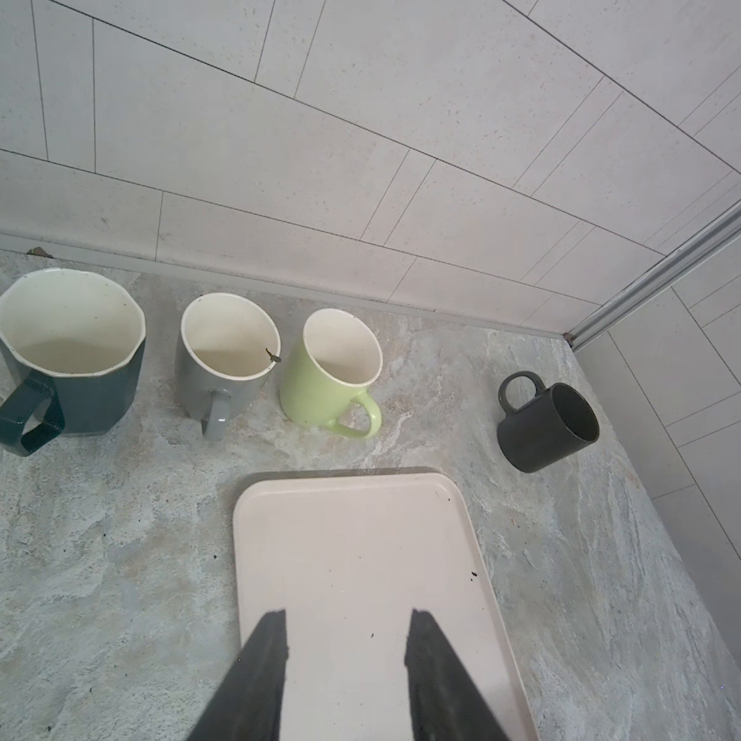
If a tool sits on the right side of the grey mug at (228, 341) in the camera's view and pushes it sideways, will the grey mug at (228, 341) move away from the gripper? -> yes
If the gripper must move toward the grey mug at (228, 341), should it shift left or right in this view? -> left
